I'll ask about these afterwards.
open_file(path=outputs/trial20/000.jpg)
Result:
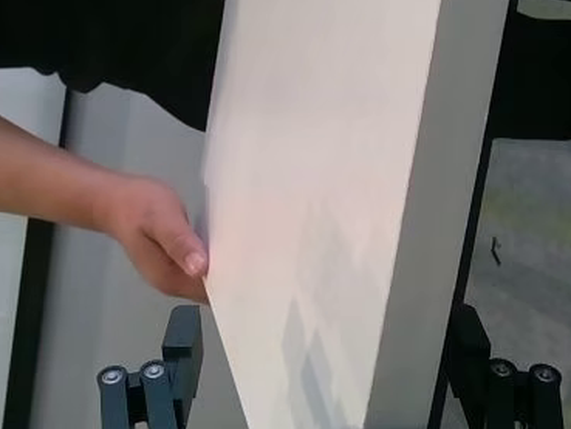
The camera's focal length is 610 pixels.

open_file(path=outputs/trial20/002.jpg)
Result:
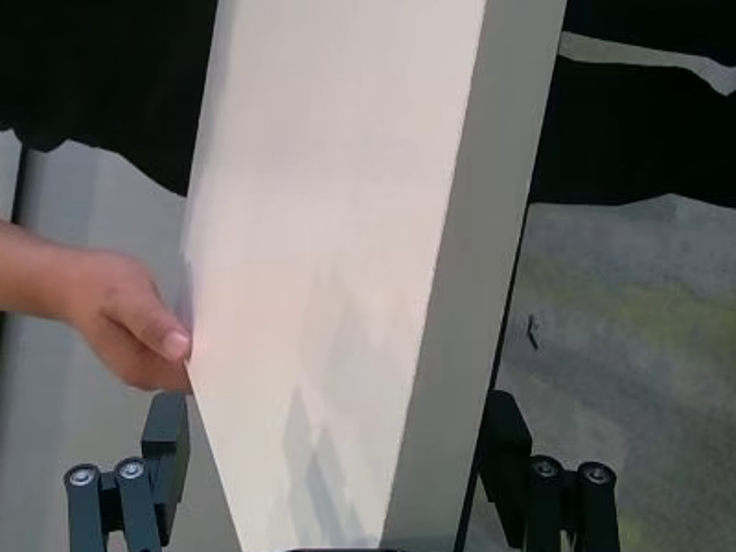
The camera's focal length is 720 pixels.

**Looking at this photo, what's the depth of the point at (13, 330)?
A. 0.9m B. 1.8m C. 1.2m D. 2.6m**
C. 1.2m

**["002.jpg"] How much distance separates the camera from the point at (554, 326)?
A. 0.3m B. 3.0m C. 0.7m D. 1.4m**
D. 1.4m

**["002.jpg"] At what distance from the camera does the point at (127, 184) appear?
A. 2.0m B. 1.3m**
B. 1.3m

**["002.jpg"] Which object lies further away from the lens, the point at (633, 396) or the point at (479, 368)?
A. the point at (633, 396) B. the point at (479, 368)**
A. the point at (633, 396)

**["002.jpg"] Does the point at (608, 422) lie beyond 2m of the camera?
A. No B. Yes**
A. No

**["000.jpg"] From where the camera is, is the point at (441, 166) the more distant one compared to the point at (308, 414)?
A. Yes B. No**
B. No

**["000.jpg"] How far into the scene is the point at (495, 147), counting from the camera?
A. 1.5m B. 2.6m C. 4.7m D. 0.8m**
A. 1.5m

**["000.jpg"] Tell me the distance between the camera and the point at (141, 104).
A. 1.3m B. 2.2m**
A. 1.3m

